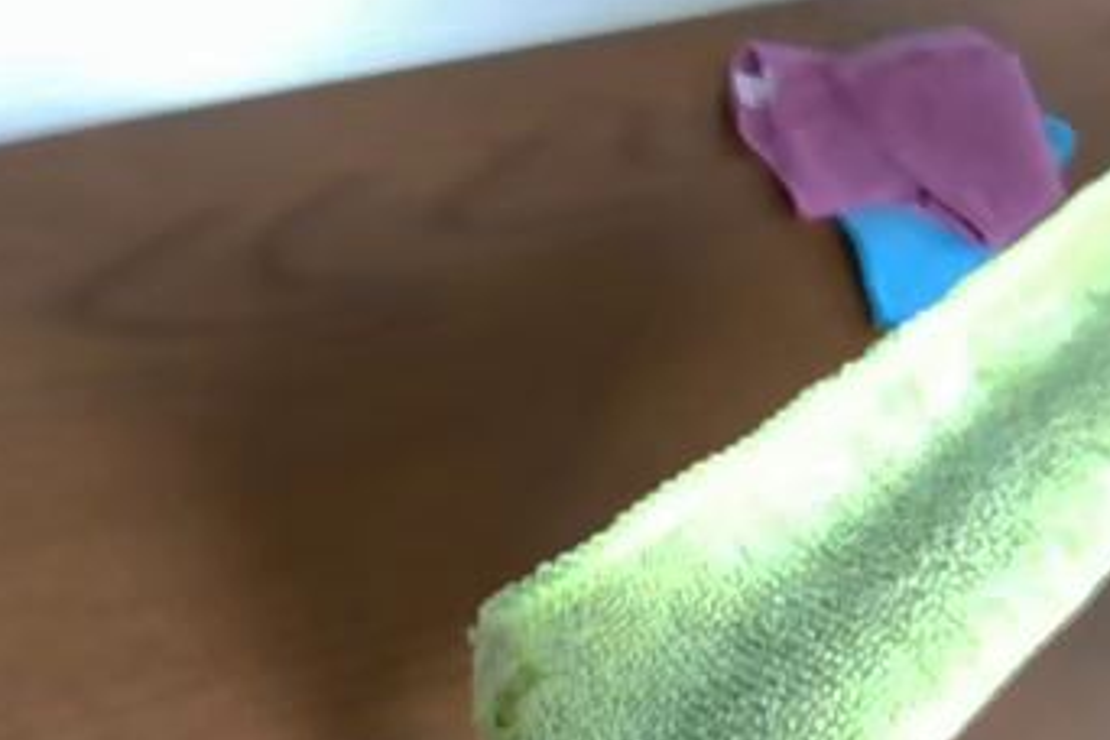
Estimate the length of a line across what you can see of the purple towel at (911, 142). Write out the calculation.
Real span ~ 18.0 cm
Opposite edges: (762, 153), (1044, 134)
Apparent span = sqrt((1044 - 762)**2 + (153 - 134)**2) = 283 px
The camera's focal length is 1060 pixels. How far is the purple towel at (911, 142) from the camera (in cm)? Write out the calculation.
Depth = focal length * real span / apparent span = 1060 * 18.0 / 283 = 67.4 cm
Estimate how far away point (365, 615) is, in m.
0.472
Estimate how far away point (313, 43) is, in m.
0.594
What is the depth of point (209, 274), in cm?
52.6
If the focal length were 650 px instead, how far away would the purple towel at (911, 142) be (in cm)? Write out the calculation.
Depth = focal length * real span / apparent span = 650 * 18.0 / 283 = 41.3 cm
